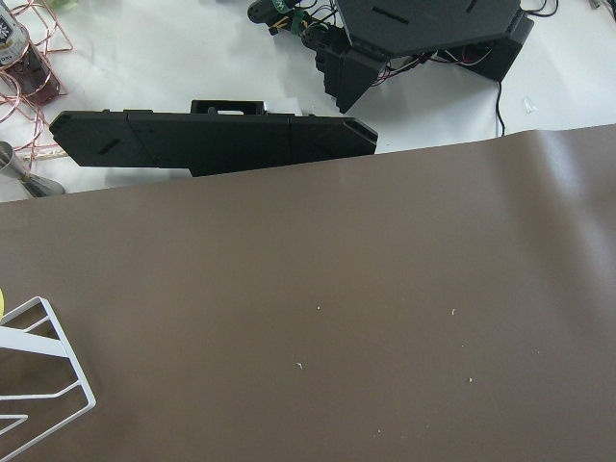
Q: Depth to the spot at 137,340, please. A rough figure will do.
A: 0.48 m.
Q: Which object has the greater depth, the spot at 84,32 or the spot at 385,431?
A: The spot at 84,32.
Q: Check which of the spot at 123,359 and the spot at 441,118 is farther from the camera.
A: The spot at 441,118.
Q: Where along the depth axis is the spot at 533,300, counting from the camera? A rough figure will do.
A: 0.50 m.
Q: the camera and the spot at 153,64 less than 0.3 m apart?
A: No.
